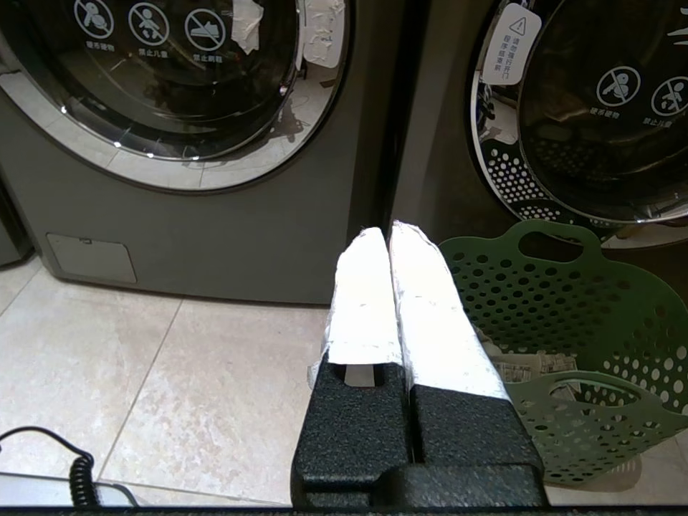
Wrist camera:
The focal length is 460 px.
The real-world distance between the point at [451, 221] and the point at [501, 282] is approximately 13.7 centimeters.
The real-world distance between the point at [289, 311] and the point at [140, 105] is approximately 50.3 centimeters.
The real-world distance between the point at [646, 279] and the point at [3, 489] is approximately 91.2 centimeters.
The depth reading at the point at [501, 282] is 81.0 centimeters.
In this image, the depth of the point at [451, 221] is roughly 81.5 centimeters.
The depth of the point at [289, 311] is 102.3 centimeters.
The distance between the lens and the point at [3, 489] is 48.8 centimeters.
